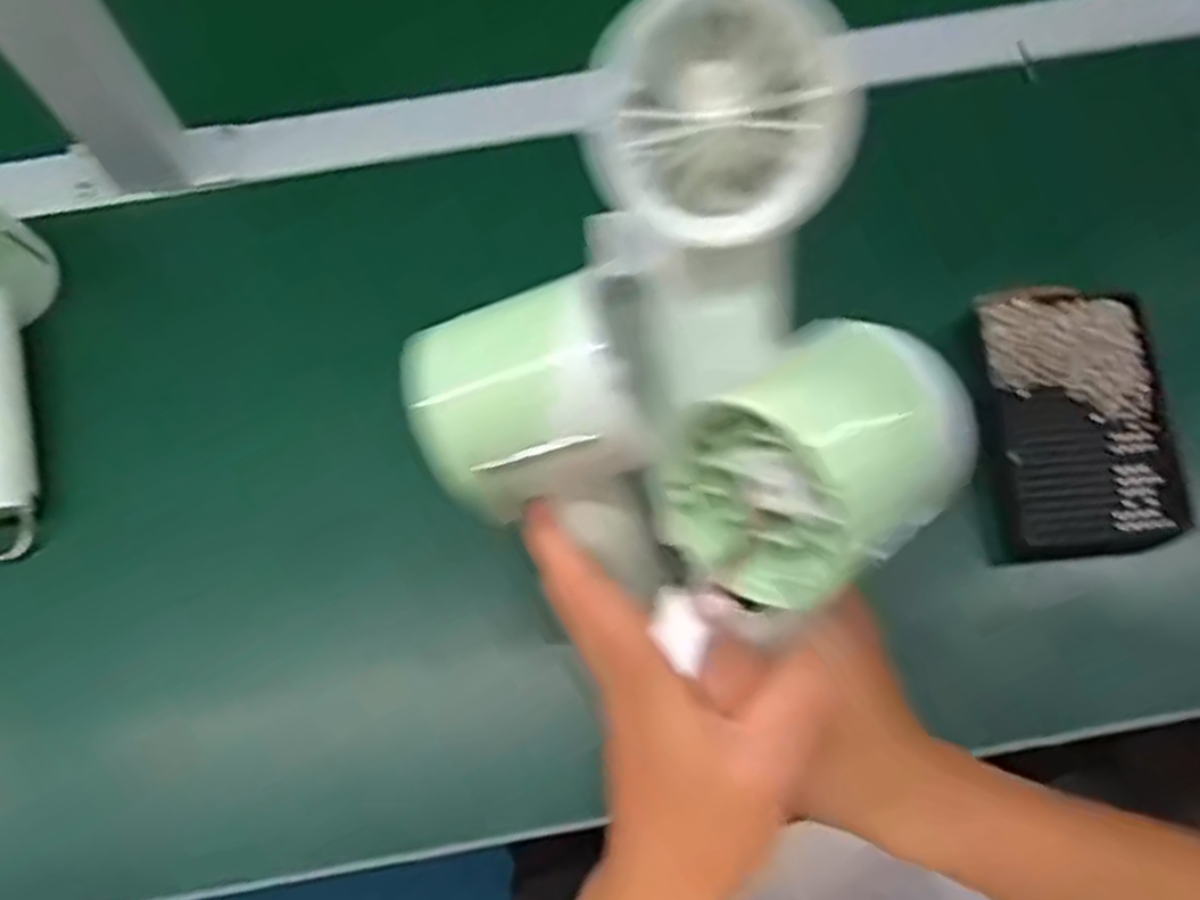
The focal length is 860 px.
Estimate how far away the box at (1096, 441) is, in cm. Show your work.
Opposite edges: (1056, 286), (1102, 555)
Physical size ≈ 14.5 cm
Size in the image = √((1102 − 1056)² + (555 − 286)²) = 273 px
Distance from the camera = focal length × physical size ÷ size in the image = 860 × 14.5 ÷ 273 = 45.7 cm
